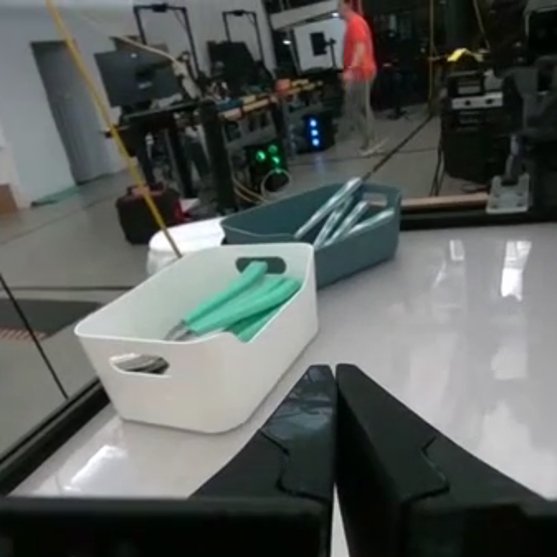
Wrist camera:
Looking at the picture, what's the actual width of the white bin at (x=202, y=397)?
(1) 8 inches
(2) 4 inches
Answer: (1)
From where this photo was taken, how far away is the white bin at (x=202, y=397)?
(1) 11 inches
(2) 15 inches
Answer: (2)
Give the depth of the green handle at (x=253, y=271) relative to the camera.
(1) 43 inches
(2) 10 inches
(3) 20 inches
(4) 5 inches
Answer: (3)
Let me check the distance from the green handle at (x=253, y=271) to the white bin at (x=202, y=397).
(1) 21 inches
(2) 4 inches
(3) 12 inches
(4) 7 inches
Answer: (4)
